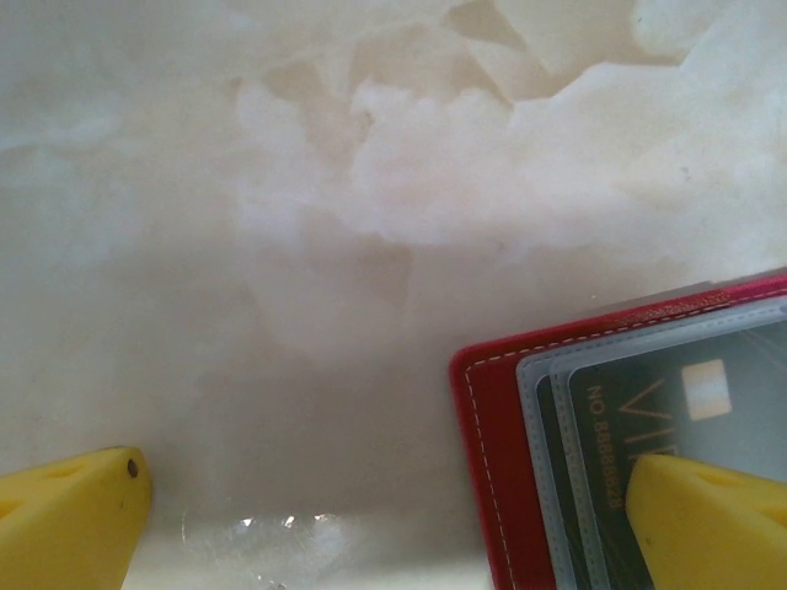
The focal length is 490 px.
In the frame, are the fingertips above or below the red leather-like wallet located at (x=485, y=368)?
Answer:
Below.
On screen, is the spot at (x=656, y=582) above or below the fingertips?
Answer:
Below.
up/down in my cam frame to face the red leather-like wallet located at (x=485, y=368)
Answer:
up
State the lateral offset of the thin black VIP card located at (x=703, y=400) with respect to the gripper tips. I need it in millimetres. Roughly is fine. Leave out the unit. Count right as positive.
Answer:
+63
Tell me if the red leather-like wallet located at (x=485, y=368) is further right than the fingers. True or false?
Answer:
True.
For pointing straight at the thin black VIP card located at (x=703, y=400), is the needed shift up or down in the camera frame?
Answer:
up
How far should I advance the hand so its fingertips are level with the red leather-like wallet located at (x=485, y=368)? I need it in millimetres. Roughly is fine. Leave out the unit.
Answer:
11
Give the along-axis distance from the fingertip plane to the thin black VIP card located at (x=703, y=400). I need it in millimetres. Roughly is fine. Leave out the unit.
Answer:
8
